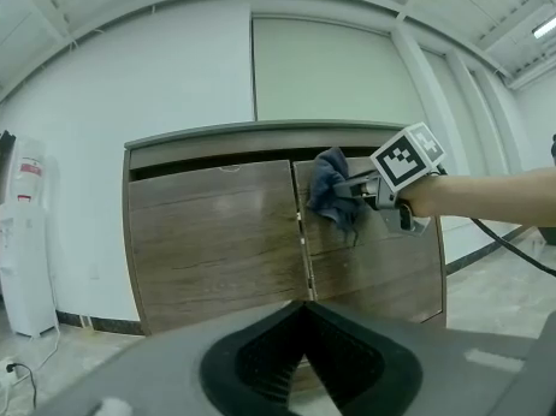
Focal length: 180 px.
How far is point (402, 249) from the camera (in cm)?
39.6
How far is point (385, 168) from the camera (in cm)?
23.5
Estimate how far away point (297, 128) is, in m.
0.38
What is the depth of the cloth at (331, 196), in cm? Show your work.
True span ~ 17.0 cm
Edge pixels: (316, 156), (346, 232)
Span in pixels = sqrt((346 - 316)**2 + (232 - 156)**2) = 82 px
Distance = focal length * true span / span in pixels = 180 * 17.0 / 82 = 37.3 cm
